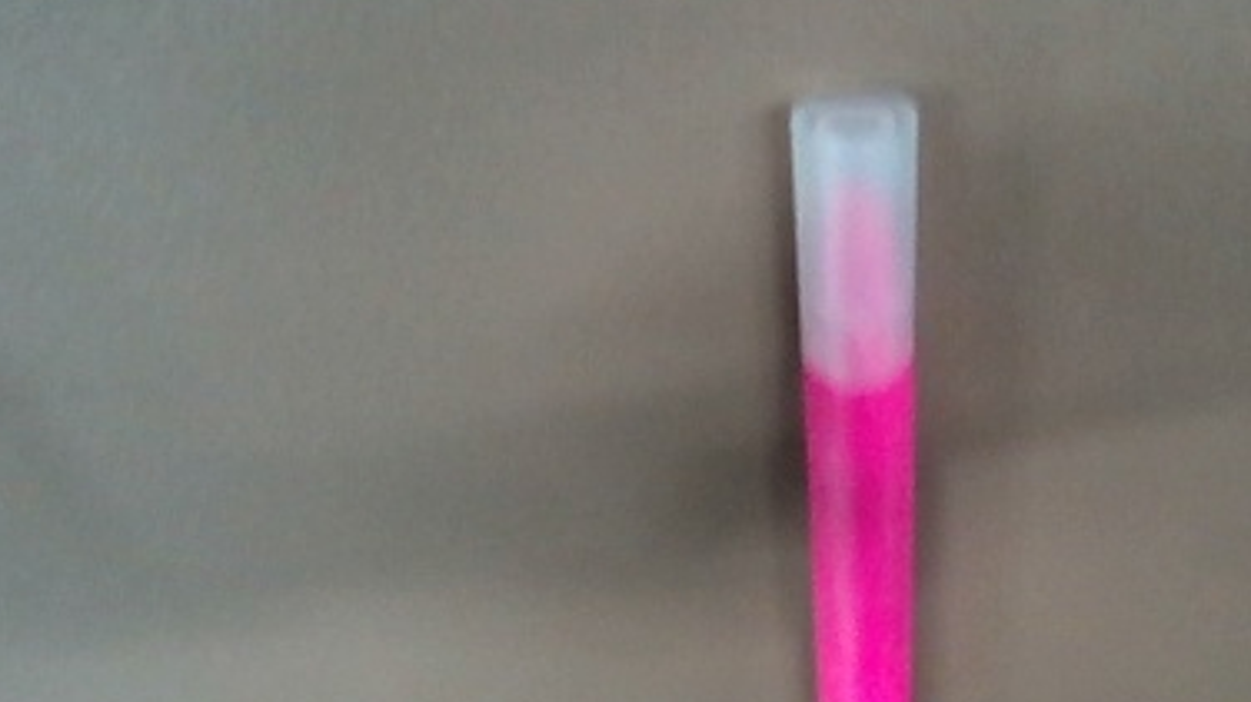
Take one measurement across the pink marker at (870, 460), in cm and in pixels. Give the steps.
Real size ≈ 1.5 cm
Opposite edges: (810, 460), (913, 460)
Size in the image = 913 - 810 = 103 px
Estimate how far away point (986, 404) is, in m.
0.19
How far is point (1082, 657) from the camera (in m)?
0.22
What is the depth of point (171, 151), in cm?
16.6
